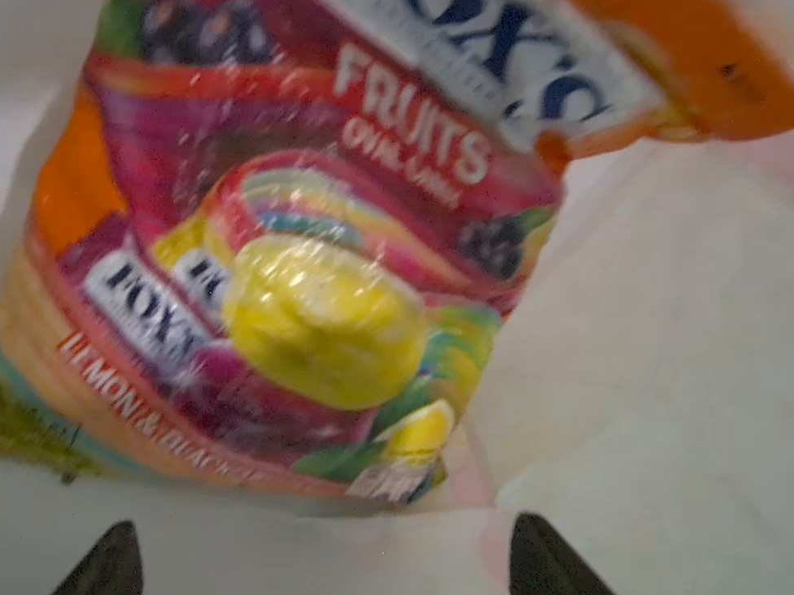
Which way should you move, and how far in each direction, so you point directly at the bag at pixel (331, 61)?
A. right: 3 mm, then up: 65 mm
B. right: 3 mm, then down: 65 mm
A
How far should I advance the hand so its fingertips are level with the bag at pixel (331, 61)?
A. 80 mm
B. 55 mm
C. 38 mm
B
